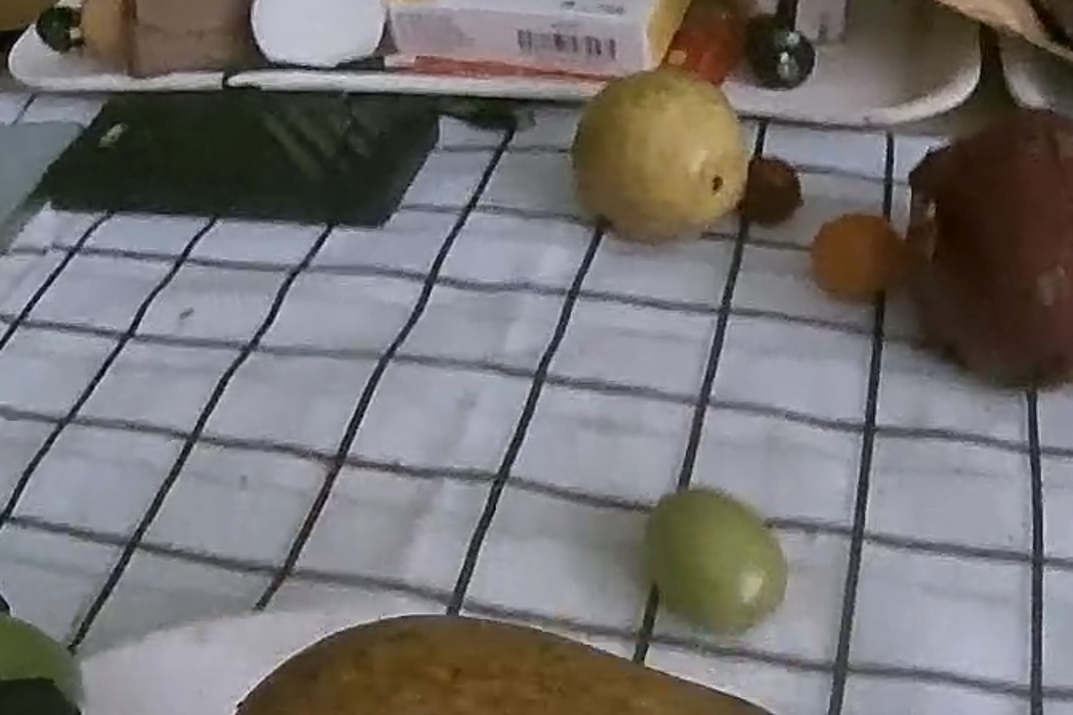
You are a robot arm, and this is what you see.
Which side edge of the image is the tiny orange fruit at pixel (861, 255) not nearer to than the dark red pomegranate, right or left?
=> right
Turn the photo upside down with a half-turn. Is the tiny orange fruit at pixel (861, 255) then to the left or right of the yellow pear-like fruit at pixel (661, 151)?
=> left
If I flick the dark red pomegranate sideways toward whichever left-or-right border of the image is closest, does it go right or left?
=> right
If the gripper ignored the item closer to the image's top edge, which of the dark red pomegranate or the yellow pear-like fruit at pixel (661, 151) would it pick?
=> the dark red pomegranate
